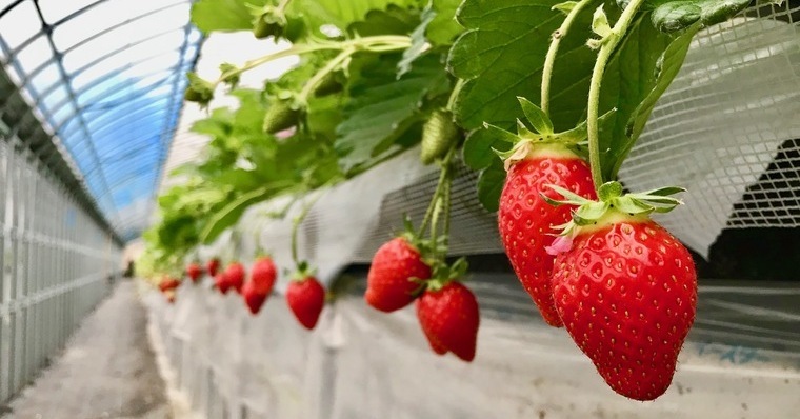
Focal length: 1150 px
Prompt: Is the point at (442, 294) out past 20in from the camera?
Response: no

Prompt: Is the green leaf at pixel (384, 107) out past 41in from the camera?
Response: no

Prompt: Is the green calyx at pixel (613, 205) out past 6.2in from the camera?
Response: yes

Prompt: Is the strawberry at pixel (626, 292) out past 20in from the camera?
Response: no

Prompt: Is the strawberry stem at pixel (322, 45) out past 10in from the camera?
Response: yes

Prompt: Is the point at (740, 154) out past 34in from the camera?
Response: no

